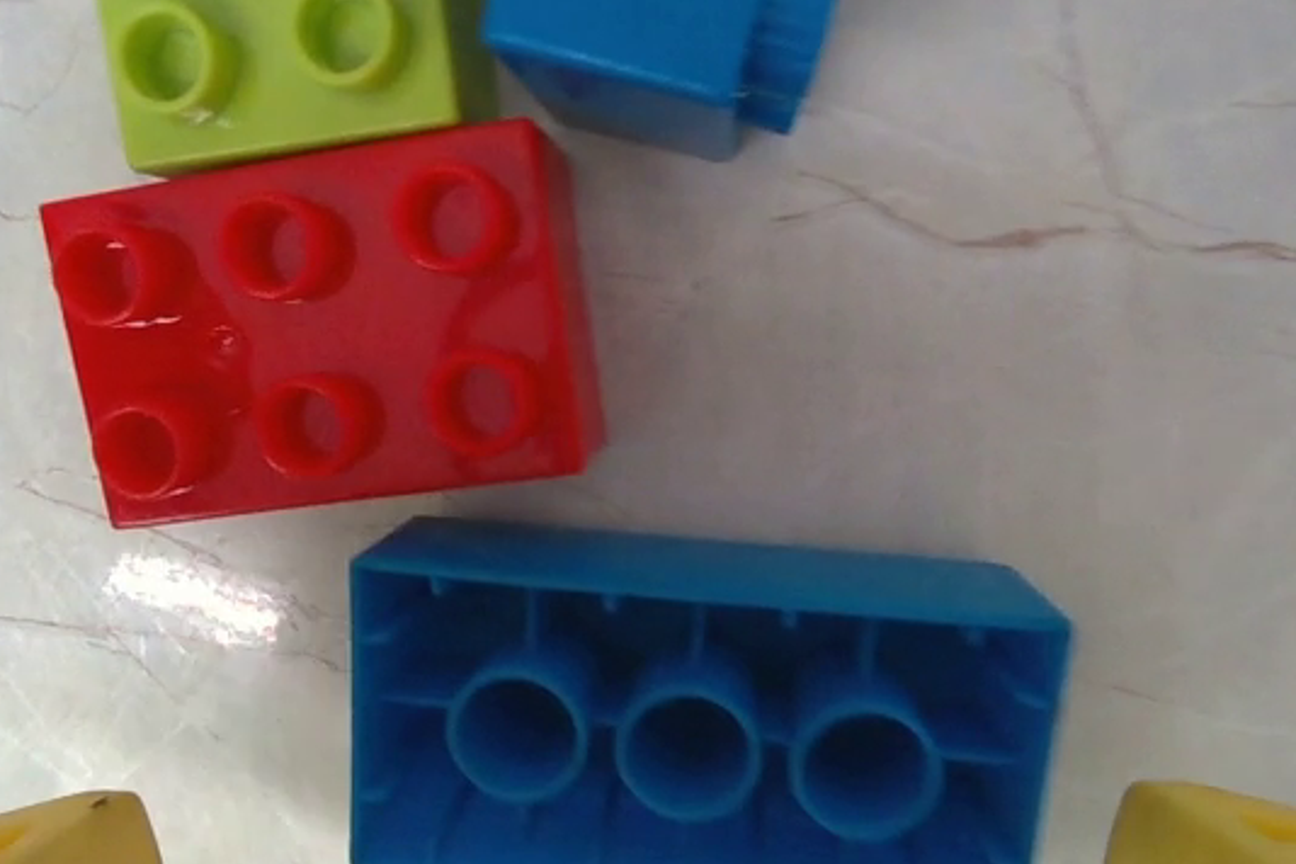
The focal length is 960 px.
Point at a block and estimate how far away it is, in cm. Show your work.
Pixel: (726, 797)
Endpoints: (354, 679), (1046, 761)
Apparent size = √((1046 - 354)² + (761 - 679)²) = 697 px
Physical size ≈ 6.4 cm
Depth = focal length · physical size / apparent size = 960 · 6.4 / 697 = 8.8 cm
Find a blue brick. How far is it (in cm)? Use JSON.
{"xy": [656, 15], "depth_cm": 6.8}
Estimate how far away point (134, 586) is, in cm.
11.5
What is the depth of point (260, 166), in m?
0.085
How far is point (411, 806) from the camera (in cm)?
9.7
